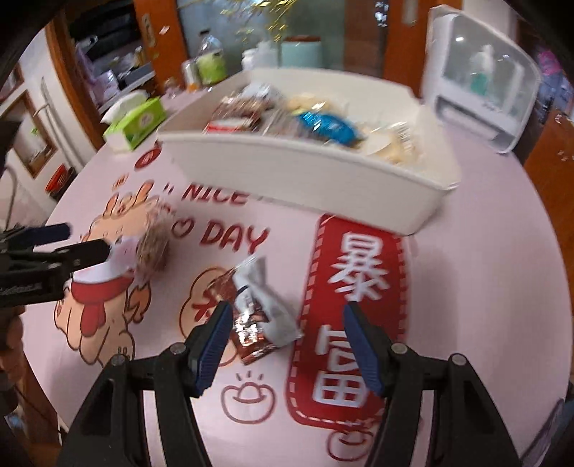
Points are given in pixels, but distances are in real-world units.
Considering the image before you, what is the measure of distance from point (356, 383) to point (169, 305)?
18.2 centimetres

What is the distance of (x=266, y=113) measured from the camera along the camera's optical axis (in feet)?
0.84

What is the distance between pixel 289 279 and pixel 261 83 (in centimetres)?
33.9

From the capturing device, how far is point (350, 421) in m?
0.13

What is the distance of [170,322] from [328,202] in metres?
0.19

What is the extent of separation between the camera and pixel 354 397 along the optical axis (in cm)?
13.8

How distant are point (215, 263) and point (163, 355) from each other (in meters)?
0.14

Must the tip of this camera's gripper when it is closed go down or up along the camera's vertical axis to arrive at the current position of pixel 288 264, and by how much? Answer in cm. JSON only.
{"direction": "up", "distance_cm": 2.1}

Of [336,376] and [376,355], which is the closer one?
[376,355]

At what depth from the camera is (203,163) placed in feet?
0.71

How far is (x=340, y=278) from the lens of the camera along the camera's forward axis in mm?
192

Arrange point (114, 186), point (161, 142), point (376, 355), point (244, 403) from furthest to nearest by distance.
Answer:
point (114, 186)
point (161, 142)
point (244, 403)
point (376, 355)

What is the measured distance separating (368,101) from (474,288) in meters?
0.32

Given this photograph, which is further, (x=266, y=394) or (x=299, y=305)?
(x=299, y=305)

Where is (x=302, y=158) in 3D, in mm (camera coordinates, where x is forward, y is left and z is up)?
(166, -12, 71)

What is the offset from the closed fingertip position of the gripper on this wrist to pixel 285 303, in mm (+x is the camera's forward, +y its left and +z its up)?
(54, 3, -11)

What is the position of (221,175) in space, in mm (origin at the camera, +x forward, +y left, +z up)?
(227, 73, 80)

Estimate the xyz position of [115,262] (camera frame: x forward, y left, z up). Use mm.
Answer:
(213, 217, -18)

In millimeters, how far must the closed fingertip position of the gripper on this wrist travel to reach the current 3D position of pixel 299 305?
55

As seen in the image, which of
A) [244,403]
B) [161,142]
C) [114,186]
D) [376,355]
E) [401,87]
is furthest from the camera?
[114,186]

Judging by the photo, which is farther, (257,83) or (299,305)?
(257,83)

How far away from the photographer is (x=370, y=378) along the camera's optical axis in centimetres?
7.0

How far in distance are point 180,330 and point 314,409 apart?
0.13 m

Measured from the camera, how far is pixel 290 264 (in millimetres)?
201

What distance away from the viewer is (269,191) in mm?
224

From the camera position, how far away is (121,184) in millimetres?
293

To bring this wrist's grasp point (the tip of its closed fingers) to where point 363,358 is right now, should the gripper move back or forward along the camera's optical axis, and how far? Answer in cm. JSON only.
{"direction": "back", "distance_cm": 4.8}
